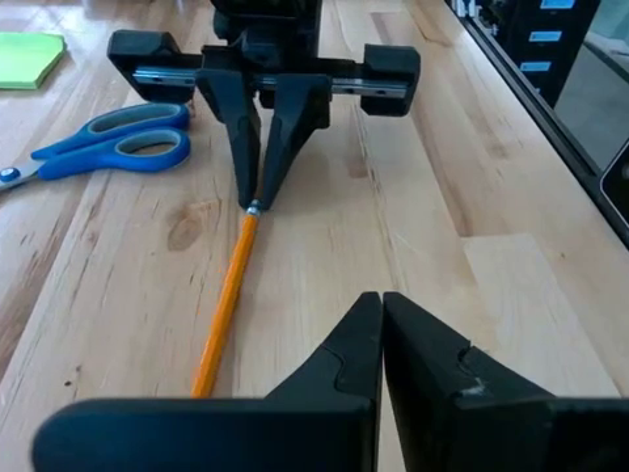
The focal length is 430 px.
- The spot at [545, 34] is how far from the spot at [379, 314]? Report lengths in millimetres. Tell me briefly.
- The spot at [379, 314] and the spot at [545, 34] are 636 millimetres apart.
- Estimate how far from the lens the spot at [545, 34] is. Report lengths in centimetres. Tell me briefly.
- The spot at [545, 34] sits 56.1 centimetres from the camera.
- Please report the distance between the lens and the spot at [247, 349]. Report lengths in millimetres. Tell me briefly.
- Looking through the camera, the spot at [247, 349] is about 195 millimetres away.
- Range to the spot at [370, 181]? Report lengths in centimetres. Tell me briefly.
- In this image, the depth of the spot at [370, 181] is roughly 27.1 centimetres.
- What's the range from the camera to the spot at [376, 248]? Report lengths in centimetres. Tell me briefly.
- The depth of the spot at [376, 248] is 23.3 centimetres.
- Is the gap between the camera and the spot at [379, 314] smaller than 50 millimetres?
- No.
